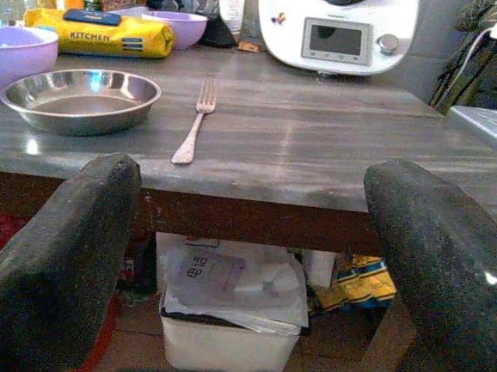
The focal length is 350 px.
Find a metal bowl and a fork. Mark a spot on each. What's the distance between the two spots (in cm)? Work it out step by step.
Metal bowl: at (77, 102), depth ≈ 38.7 cm
Fork: at (205, 105), depth ≈ 42.6 cm
Gap in the image plane ≈ 14.0 cm
Depth gap = 42.6 − 38.7 = 3.9 cm
Straight-line distance = √(gap in the image plane² + depth gap²) = √(14.0² + 3.9²) = 14.5 cm
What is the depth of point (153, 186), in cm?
29.6
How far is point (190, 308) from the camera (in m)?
0.716
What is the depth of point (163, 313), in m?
0.737
